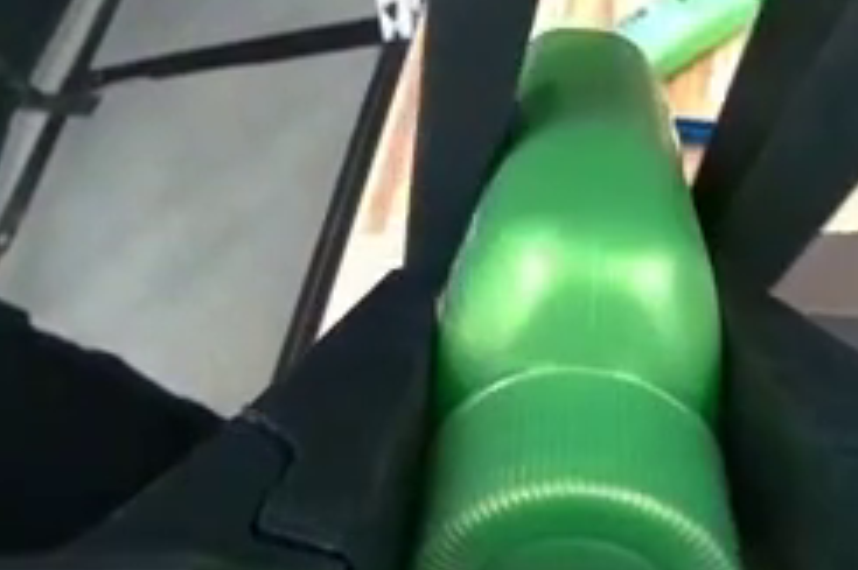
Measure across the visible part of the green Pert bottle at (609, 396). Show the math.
Physical span ≈ 2.1 cm
Endpoints: (436, 396), (716, 396)
Span in the image = 716 − 436 = 280 px
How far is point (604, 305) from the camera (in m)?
0.083
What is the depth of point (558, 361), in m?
0.081
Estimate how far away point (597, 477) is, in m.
0.068
